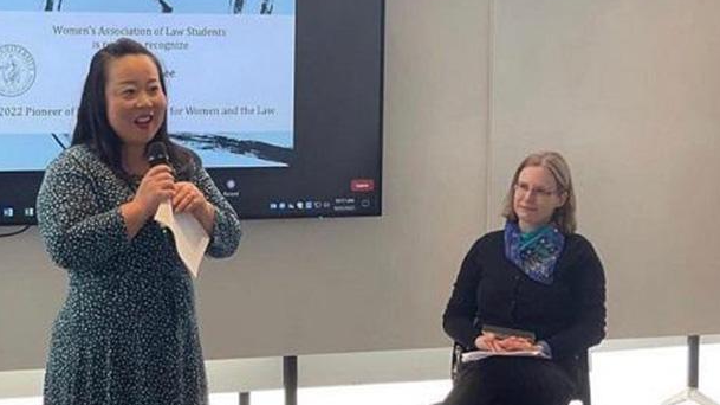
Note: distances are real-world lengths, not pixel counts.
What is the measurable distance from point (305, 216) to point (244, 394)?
80 cm

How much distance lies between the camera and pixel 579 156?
18.8 ft

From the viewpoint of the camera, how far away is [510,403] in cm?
442

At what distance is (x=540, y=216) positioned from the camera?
4681 millimetres

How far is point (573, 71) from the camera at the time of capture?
5691 millimetres

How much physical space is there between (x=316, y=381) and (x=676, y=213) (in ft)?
5.15

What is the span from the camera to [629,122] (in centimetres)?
580

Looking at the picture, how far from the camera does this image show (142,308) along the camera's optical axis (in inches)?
132

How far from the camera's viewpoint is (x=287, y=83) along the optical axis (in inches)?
202

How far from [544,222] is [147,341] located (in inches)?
68.4

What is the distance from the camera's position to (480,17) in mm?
5542

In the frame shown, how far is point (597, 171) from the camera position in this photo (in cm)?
578

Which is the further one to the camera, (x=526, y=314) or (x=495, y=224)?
(x=495, y=224)

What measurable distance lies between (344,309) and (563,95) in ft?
3.83

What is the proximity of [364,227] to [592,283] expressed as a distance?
1101mm

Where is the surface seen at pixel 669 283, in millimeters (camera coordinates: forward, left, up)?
(5934, -1217, -319)

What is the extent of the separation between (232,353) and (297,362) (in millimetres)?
338

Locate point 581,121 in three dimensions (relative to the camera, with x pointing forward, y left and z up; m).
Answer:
(5.72, -0.84, 0.31)

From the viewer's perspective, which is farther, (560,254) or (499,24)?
(499,24)

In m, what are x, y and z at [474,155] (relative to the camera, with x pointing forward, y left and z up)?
(5.58, -0.43, 0.17)
